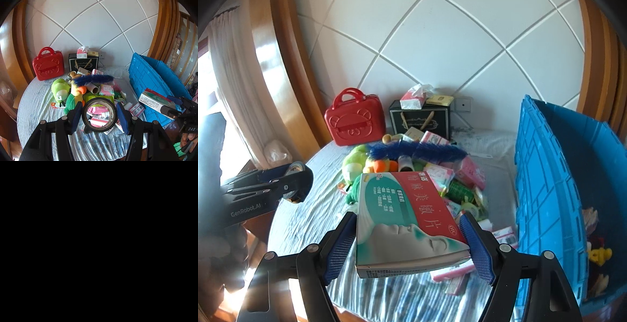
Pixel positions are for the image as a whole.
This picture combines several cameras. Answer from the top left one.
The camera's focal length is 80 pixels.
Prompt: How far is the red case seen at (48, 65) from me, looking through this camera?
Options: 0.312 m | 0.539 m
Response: 0.539 m

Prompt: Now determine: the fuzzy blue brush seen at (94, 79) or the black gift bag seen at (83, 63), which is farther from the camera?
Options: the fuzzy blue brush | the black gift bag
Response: the black gift bag

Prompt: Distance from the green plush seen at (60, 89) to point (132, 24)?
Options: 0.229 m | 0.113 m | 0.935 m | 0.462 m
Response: 0.935 m

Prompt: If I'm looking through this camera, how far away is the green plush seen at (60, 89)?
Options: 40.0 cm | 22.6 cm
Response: 40.0 cm

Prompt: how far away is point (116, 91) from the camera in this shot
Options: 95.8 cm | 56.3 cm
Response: 56.3 cm

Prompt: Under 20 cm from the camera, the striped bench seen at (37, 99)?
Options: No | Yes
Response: No

